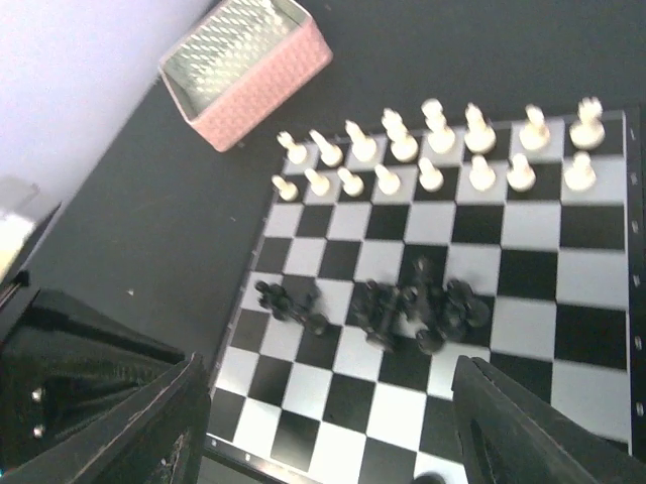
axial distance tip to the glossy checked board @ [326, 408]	110 millimeters
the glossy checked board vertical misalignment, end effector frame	down by 136 millimeters
